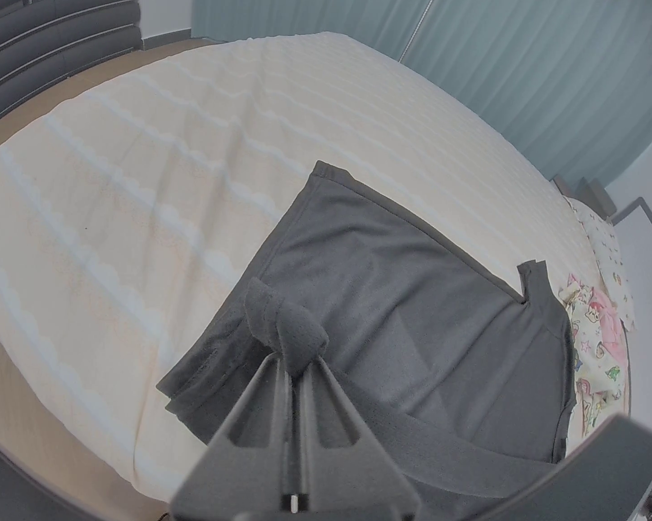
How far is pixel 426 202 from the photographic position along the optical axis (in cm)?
33.3

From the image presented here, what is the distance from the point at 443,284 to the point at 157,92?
46.8 cm

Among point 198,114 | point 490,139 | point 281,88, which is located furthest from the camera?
point 490,139

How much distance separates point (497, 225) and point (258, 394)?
50.4 cm

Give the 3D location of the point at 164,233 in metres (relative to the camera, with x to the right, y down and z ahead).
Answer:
(-0.137, -0.021, 0.170)

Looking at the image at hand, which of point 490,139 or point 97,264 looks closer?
point 97,264

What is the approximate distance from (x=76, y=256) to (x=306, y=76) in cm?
52.0

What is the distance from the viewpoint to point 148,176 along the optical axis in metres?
0.184

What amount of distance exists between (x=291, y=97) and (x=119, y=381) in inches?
17.52

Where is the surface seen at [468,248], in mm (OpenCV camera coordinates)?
(213, -14, 327)

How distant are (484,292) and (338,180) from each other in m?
0.241

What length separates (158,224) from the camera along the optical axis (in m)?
0.170

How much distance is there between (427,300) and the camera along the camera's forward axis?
9.45 inches

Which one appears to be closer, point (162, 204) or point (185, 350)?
point (185, 350)

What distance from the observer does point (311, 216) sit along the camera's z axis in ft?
0.765

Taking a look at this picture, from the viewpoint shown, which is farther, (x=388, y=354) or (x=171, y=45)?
(x=171, y=45)

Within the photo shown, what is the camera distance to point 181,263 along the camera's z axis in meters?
0.167

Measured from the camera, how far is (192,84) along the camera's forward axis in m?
0.269

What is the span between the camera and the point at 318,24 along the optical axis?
1.047 meters

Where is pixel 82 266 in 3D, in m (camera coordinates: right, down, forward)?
(-0.192, 0.011, 0.128)

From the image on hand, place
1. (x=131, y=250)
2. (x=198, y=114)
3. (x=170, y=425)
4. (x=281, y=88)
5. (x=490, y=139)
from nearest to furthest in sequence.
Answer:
(x=170, y=425) < (x=131, y=250) < (x=198, y=114) < (x=281, y=88) < (x=490, y=139)

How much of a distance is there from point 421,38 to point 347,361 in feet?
5.226

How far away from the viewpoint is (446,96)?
0.845 m
